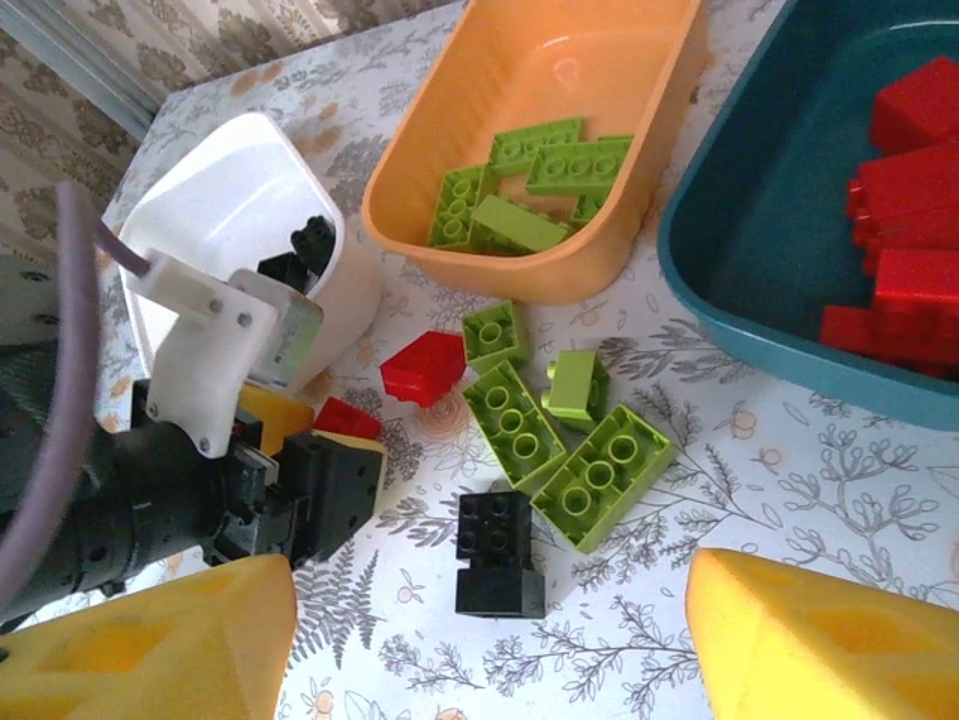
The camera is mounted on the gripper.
Input: Which side of the photo is the teal tray located at (749, 225) not on, right or left?
Output: Left
Input: Is a leftward sweep from the image centre the one that risks meeting the teal tray located at (749, 225)?
Output: No
